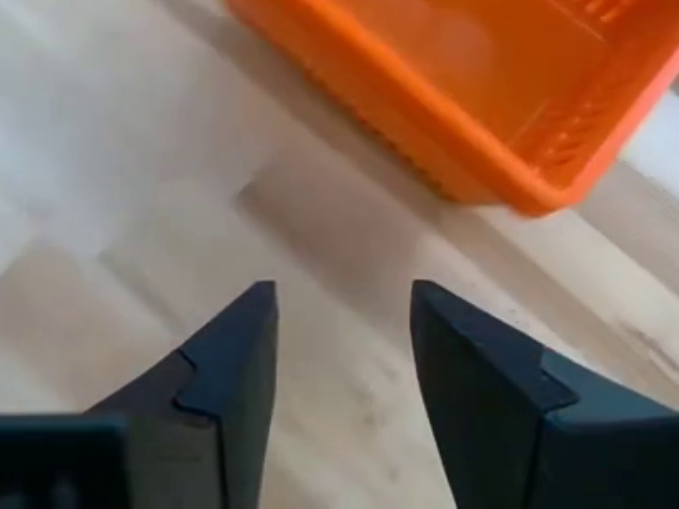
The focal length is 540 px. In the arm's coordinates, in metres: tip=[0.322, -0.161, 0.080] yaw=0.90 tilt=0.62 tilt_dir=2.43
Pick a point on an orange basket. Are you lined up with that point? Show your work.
Orange basket: pixel (498, 27)
Where the gripper would land if it went straight down: (320, 327)
Gap right in the picture ≈ 0.076 m
Gap up in the picture ≈ 0.123 m
Picture right, in the arm's axes = (cos(yaw), sin(yaw)) = (cos(0.90), sin(0.90)) = (0.622, 0.783)
Picture up, in the arm's axes = (-sin(yaw), cos(yaw)) = (-0.783, 0.622)
Move = gap right * picture right + gap up * picture up = 0.076 * (0.622, 0.783) + 0.123 * (-0.783, 0.622) = (-0.049, 0.136) m
New position = tip + move = (0.322, -0.161) + (-0.049, 0.136) = (0.273, -0.025) m
Length of the move = sqrt((-0.049)^2 + 0.136^2) = 0.145 m
Lined up (within 0.02 m)? 0.145 >= 0.02, so no
